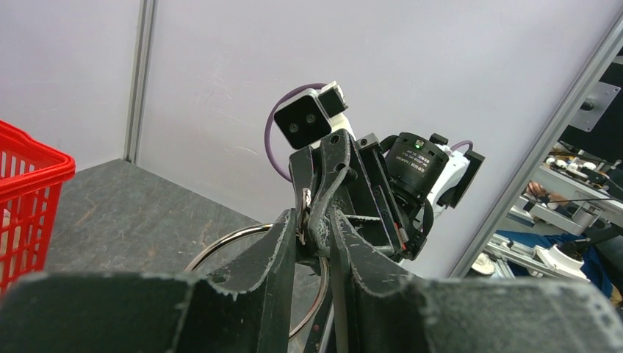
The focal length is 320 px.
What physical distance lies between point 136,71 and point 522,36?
38.01 inches

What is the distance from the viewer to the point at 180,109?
907 mm

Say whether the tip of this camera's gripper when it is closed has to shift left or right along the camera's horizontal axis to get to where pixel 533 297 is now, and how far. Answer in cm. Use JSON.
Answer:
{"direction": "right", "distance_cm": 2.4}

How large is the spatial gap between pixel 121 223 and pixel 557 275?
1.478m

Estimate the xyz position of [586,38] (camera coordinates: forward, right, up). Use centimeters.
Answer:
(64.6, 55.5, 28.5)

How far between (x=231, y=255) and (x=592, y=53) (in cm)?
89.2

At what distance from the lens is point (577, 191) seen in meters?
0.806

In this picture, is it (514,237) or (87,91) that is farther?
(514,237)

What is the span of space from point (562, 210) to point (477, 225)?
0.294 meters

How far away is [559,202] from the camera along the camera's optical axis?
893 millimetres

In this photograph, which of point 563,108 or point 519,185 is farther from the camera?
point 519,185

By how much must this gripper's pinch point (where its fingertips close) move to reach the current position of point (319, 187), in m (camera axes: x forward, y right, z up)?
(0.065, 0.004, 0.011)

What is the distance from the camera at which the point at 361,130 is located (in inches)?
31.73

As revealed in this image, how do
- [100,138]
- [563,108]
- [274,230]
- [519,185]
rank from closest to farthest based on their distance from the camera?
[274,230]
[563,108]
[519,185]
[100,138]

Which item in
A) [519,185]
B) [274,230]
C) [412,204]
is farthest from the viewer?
[519,185]

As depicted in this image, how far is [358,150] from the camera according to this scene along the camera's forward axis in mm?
254

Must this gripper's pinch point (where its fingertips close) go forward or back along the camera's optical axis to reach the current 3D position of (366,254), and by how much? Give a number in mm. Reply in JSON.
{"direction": "back", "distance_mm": 58}

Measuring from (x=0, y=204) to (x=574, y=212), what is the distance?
1187 millimetres

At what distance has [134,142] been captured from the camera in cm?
96.3

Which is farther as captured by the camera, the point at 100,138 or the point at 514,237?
the point at 514,237

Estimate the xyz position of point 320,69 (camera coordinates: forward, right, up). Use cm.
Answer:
(78.4, 1.0, 26.6)

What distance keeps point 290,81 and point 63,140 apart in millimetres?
567

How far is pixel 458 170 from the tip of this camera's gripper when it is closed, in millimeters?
401

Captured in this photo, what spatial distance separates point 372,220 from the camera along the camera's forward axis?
0.719ft

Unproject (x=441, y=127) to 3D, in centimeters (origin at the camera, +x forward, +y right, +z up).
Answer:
(76.0, 30.1, 11.9)

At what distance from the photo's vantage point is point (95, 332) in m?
0.030

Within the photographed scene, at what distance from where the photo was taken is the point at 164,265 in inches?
25.45
